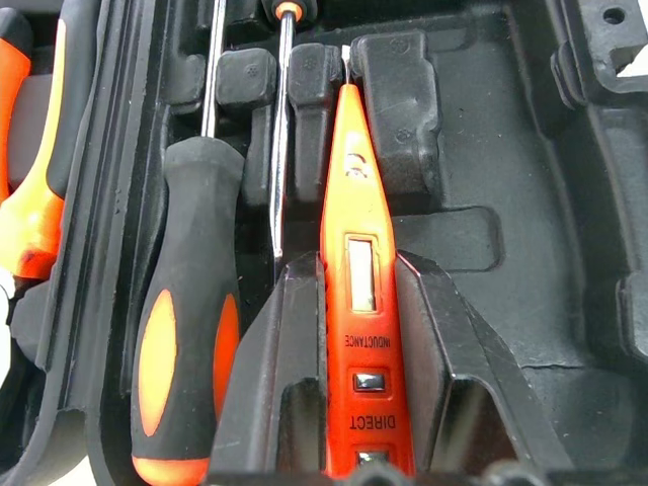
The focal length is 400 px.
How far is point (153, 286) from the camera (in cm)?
10.5
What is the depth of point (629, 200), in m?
0.10
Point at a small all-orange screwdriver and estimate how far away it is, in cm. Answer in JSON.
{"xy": [354, 264], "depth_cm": 8.9}
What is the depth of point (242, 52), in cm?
12.8
